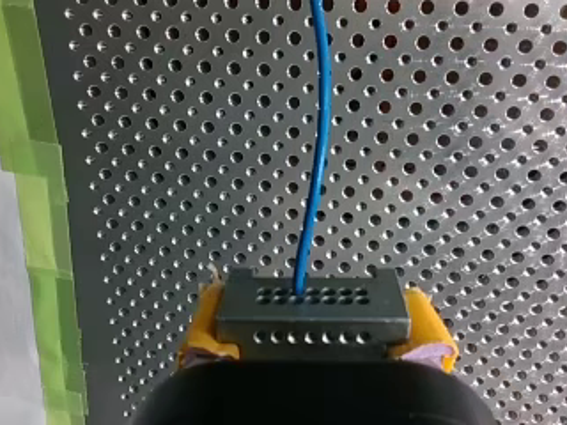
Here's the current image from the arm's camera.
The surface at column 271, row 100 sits 36 centimetres from the camera.
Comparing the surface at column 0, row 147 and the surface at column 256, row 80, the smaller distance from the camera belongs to the surface at column 256, row 80.
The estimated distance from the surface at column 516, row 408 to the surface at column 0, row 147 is 45 centimetres.
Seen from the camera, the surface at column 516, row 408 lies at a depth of 42 centimetres.
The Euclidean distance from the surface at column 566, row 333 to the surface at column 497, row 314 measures 5 centimetres.
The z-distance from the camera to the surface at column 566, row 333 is 38 centimetres.
